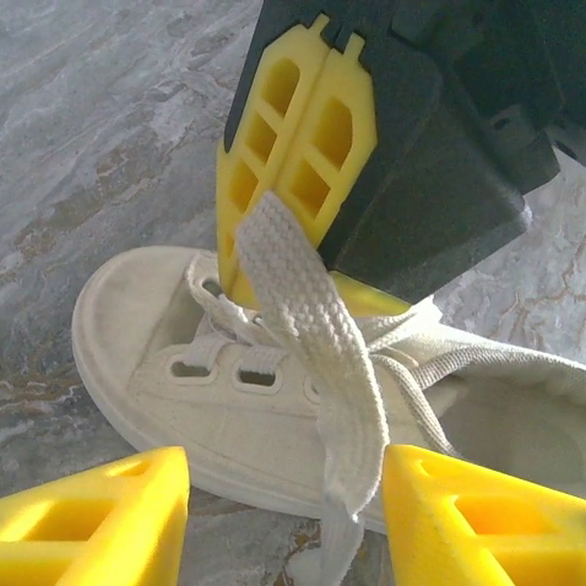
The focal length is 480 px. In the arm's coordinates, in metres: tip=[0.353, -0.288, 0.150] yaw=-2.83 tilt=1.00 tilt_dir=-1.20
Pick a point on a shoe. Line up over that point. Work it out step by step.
Shoe: pixel (285, 399)
Going straight down, the gripper lands at: (310, 535)
Gap right in the image ~ -0.006 m
Gap up in the image ~ 0.038 m
Image right, in the arm's axes = (cos(yaw), sin(yaw)) = (cos(-2.83), sin(-2.83)) = (-0.952, -0.307)
Image up, in the arm's axes = (-sin(yaw), cos(yaw)) = (0.307, -0.952)
Move = gap right * image right + gap up * image up = -0.006 * (-0.952, -0.307) + 0.038 * (0.307, -0.952) = (0.017, -0.034) m
New position = tip + move = (0.353, -0.288) + (0.017, -0.034) = (0.370, -0.322) m
Length of the move = sqrt(0.017**2 + (-0.034)**2) = 0.038 m
Lined up before the move (within 0.02 m)? 0.038 >= 0.02, so no
